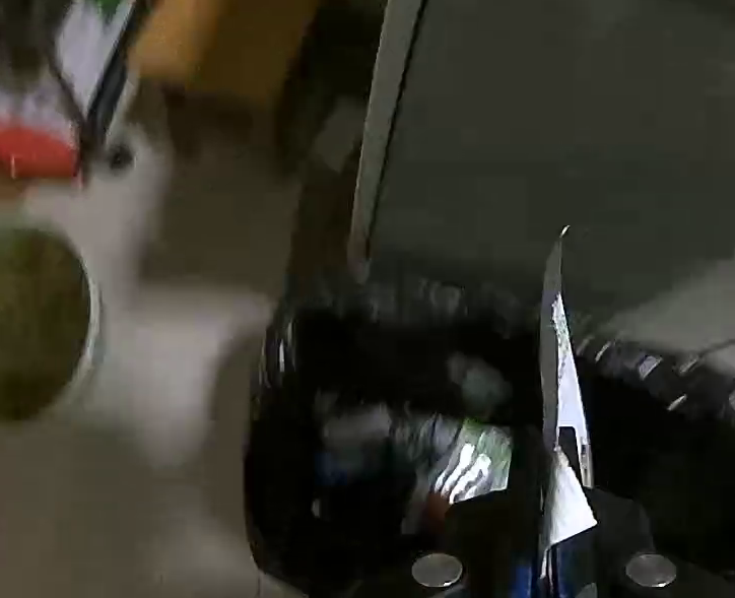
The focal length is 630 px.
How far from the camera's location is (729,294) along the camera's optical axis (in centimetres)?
43.6

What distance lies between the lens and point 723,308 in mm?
471

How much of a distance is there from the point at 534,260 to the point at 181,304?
1.837ft

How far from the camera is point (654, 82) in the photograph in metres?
0.21

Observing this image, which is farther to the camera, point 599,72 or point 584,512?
point 599,72

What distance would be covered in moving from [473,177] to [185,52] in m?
0.51

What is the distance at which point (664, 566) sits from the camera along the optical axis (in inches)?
2.78

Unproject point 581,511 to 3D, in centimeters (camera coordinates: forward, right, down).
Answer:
(8.9, 3.2, 3.3)

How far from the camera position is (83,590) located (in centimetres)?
72.3

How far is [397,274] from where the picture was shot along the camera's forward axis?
491mm

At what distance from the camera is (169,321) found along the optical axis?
32.60 inches

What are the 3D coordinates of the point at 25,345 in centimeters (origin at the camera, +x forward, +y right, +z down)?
(76.5, -47.7, 6.0)

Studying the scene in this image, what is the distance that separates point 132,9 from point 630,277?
0.79 metres

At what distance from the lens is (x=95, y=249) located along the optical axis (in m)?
0.84

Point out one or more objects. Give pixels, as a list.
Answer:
- black-lined bin (360,393)
- snack packet (562,411)

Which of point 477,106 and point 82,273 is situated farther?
point 82,273

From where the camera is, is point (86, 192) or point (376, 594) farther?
point (86, 192)

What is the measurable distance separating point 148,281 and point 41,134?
0.861 feet
